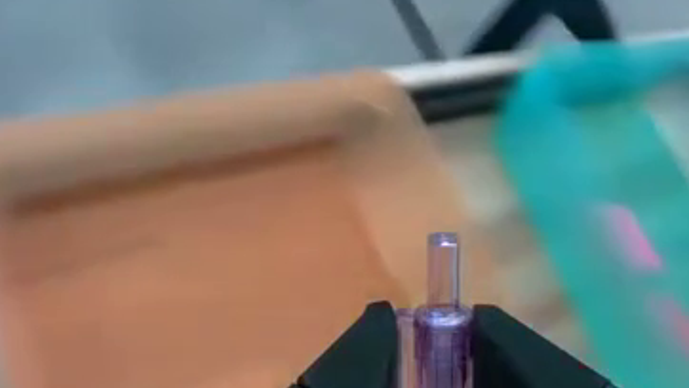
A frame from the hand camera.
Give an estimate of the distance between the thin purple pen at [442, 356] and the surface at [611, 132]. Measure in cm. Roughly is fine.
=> roughly 40cm
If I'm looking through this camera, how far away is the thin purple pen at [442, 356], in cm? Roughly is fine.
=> roughly 10cm
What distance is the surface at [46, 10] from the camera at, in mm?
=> roughly 1280mm
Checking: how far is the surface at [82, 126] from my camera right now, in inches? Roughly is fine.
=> roughly 10in
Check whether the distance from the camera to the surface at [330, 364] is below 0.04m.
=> no
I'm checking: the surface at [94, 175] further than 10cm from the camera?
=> yes
